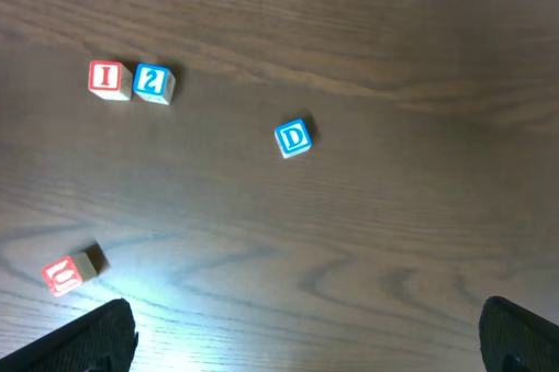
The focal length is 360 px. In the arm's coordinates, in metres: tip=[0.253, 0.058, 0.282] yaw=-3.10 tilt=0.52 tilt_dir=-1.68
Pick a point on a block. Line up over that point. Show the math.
Block: at (109, 75)
Spot straight below the gripper: (279, 250)
Gap right in the picture ≈ -0.171 m
Gap up in the picture ≈ 0.172 m
Picture right, in the arm's axes = (cos(yaw), sin(yaw)) = (cos(-3.10), sin(-3.10)) = (-0.999, -0.042)
Picture up, in the arm's axes = (-sin(yaw), cos(yaw)) = (0.042, -0.999)
Move = gap right × picture right + gap up × picture up = -0.171 × (-0.999, -0.042) + 0.172 × (0.042, -0.999) = (0.178, -0.165) m
Goal = tip + move = (0.253, 0.058) + (0.178, -0.165) = (0.431, -0.107) m
Length of the move = √(0.178² + (-0.165)²) = 0.243 m
Already lined up (within 0.02 m)? 0.243 ≥ 0.02, so no
